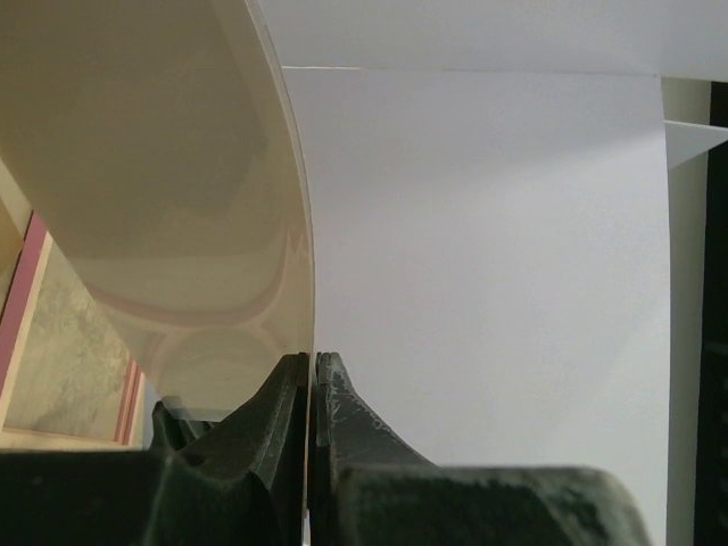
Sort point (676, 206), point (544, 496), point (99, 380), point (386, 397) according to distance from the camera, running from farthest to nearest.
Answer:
point (676, 206)
point (386, 397)
point (99, 380)
point (544, 496)

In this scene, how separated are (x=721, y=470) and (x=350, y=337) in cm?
223.5

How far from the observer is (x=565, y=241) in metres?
0.90

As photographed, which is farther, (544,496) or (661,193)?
(661,193)

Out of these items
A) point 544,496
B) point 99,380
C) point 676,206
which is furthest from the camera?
point 676,206

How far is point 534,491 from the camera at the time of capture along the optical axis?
3.2cm

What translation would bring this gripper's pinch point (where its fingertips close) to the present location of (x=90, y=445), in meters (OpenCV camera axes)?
(-0.357, 0.208, 0.491)

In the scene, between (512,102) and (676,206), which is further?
(676,206)

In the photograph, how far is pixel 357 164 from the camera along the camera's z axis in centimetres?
89.3

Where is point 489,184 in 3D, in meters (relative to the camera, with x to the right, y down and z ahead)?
(0.226, -0.159, 0.899)

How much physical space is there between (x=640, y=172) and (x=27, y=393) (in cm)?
100.4

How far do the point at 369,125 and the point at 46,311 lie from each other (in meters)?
0.61

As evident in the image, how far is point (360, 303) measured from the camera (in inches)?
34.69

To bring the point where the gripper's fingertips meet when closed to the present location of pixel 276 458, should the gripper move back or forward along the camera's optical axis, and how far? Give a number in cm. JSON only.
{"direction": "back", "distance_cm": 7.3}

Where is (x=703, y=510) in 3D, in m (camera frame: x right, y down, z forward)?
(1.534, 1.074, 2.258)

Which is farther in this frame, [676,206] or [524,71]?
[676,206]

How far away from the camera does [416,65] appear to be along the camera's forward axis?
892mm

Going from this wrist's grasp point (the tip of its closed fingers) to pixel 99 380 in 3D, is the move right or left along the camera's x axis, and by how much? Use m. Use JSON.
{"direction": "left", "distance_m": 0.359}

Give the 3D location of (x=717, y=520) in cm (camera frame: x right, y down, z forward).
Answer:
(157.9, 110.9, 223.9)

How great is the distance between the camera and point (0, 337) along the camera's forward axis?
451mm

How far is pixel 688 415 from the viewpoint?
2.29m

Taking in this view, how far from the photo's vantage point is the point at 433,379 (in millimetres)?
880

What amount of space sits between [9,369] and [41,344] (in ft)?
0.30

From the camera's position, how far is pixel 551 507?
0.104 ft

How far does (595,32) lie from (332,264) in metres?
0.56

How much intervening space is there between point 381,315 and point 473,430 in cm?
26.3

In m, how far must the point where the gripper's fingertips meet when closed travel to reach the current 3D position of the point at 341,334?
0.74
